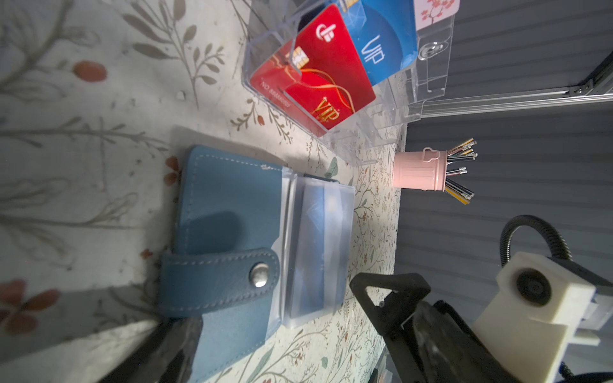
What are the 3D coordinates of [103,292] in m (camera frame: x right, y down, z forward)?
(-0.068, 0.032, 0.072)

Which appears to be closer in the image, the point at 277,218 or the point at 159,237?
the point at 159,237

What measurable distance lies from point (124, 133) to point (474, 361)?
5.14 inches

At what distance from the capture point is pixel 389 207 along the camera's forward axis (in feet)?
1.79

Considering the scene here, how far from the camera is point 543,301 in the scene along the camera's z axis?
0.434 feet

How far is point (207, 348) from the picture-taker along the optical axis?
0.318 feet

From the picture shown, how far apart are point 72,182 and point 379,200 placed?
16.86 inches

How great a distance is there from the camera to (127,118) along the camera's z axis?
2.93 inches

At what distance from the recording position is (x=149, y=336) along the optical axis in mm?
85

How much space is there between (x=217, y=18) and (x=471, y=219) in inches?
31.38

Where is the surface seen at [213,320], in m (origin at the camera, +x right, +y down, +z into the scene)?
(-0.042, 0.054, 0.097)

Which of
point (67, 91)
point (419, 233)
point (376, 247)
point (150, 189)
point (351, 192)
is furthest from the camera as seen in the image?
point (419, 233)

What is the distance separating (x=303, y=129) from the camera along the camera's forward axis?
0.564ft

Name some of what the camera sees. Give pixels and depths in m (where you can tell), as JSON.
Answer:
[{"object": "blue credit card", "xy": [390, 48], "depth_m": 0.141}, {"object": "clear acrylic box", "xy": [431, 66]}, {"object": "slate-blue card holder", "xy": [225, 212], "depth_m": 0.098}]

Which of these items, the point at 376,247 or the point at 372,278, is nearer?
the point at 372,278

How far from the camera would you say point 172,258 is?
0.260 ft

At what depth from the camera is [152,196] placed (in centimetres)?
8.3

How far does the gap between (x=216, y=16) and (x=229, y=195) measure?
0.259 feet
